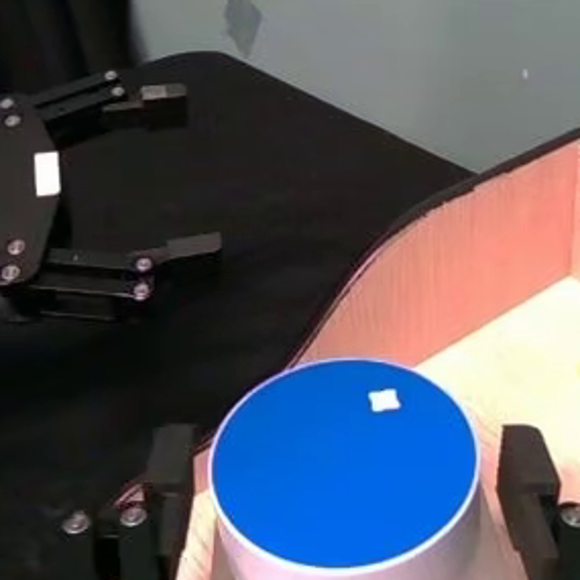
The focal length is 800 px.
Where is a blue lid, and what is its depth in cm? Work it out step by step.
Location: (344, 462)
Edge pixels: (212, 464), (477, 464)
Apparent span = 477 - 212 = 265 px
True span ≈ 4.5 cm
Depth = focal length * true span / apparent span = 800 * 4.5 / 265 = 13.6 cm
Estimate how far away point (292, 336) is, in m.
0.406
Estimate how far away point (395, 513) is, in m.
0.127
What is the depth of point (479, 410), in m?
0.239
